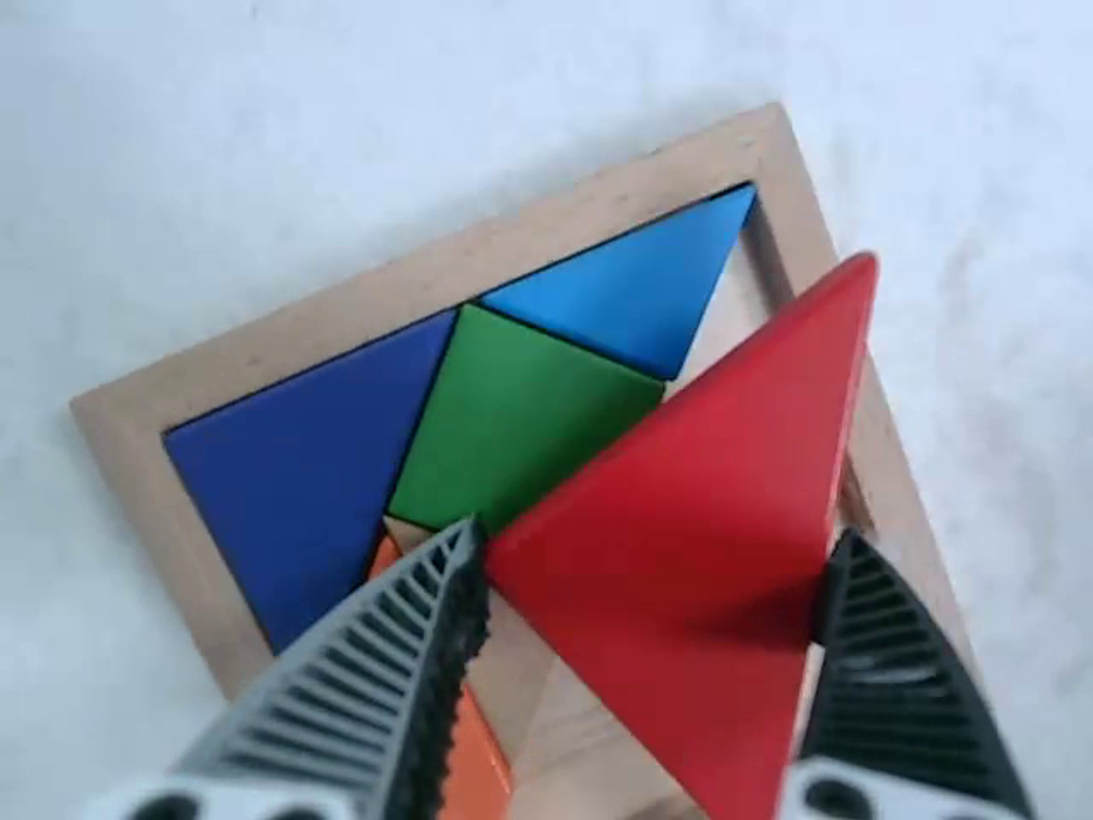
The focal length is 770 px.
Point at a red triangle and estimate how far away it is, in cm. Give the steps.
Position in the image: (666, 568)
Edge pixels: (555, 490), (825, 542)
Size in the image = √((825 − 555)² + (542 − 490)²) = 275 px
True size ≈ 3.9 cm
Distance = focal length × true size / size in the image = 770 × 3.9 / 275 = 10.9 cm
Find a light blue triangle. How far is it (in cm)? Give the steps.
Position in the image: (627, 298)
Edge pixels: (615, 239), (674, 376)
Size in the image = √((674 − 615)² + (376 − 239)²) = 149 px
True size ≈ 2.4 cm
Distance = focal length × true size / size in the image = 770 × 2.4 / 149 = 12.4 cm
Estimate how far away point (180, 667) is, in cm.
12.9
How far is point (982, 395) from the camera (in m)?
0.145
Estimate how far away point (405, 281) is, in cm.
12.0
